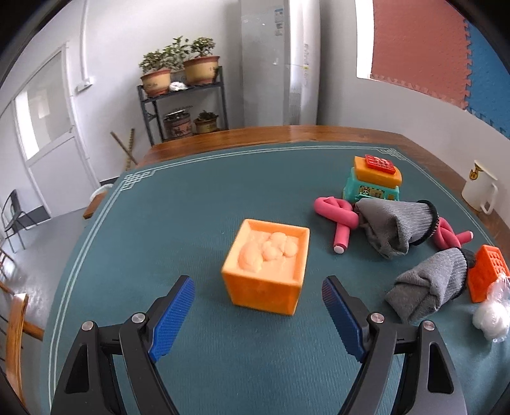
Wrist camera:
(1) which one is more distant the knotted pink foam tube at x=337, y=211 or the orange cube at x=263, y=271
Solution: The knotted pink foam tube
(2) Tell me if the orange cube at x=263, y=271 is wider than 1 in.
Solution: Yes
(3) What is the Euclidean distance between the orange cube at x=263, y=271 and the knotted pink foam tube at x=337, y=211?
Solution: 119 mm
